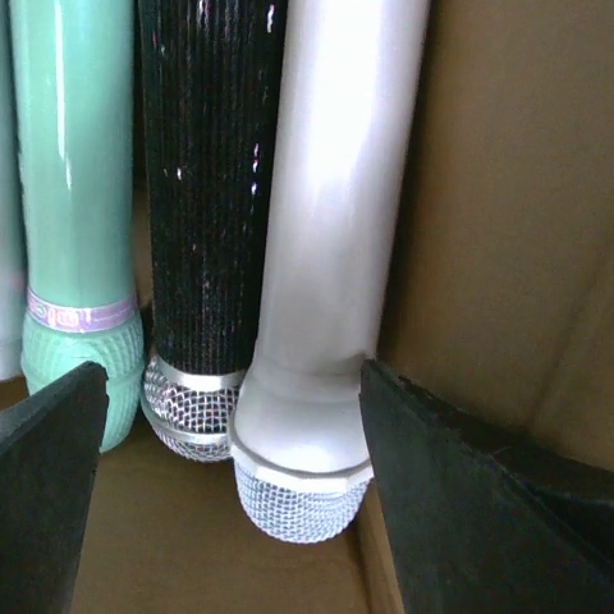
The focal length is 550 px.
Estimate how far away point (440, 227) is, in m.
0.13
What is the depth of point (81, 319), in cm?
18.2
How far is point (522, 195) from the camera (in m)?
0.10
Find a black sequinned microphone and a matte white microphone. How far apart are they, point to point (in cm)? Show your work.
Black sequinned microphone: pixel (212, 39), depth ~ 12.3 cm
Matte white microphone: pixel (303, 470), depth ~ 14.9 cm
Offset across the image ~ 10.7 cm
Depth offset = 14.9 - 12.3 = 2.6 cm
Distance = sqrt(offset across the image**2 + depth offset**2) = sqrt(10.7**2 + 2.6**2) = 11.0 cm
